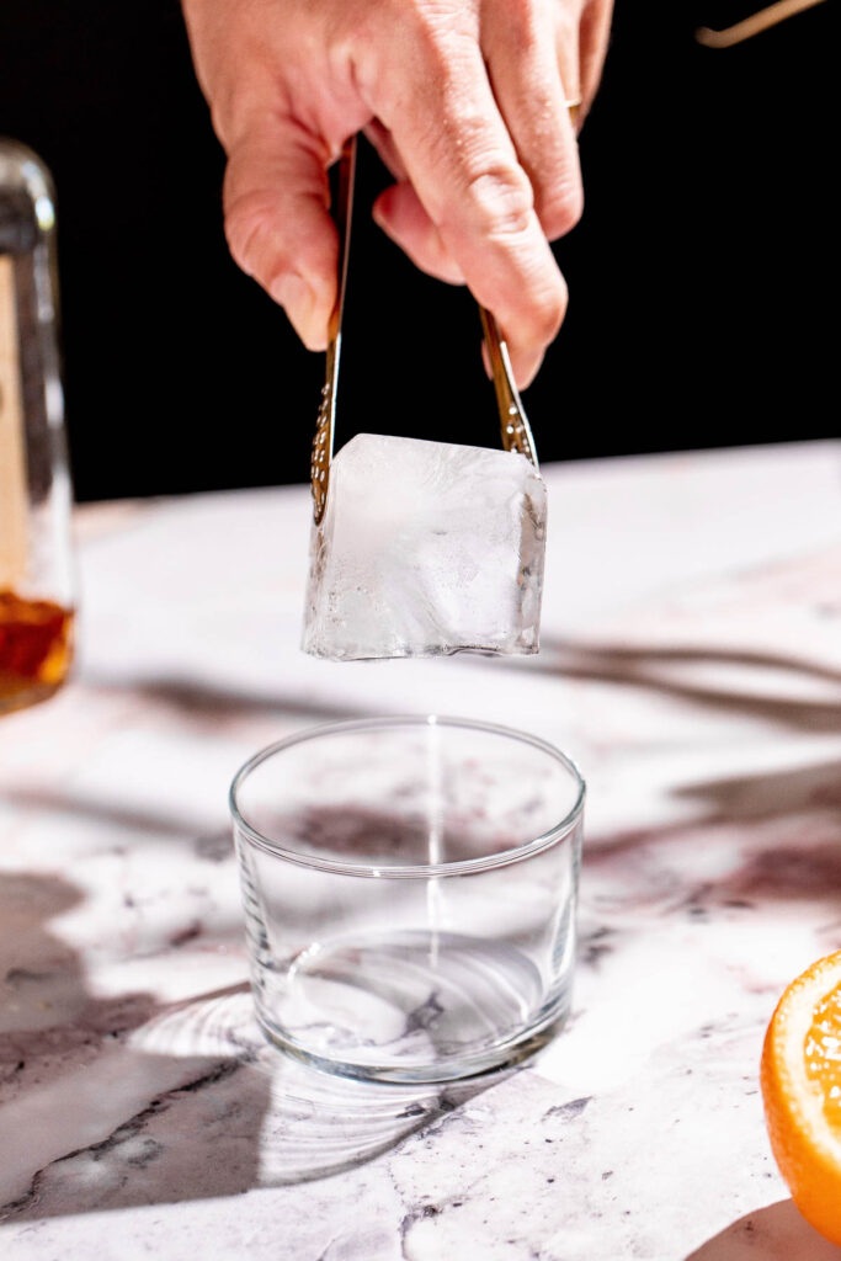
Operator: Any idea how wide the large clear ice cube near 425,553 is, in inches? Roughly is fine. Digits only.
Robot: 2
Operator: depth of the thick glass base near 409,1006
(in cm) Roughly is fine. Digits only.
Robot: 56
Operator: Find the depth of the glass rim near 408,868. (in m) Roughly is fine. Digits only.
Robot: 0.50
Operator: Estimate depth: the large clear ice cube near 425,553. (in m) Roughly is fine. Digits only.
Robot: 0.52
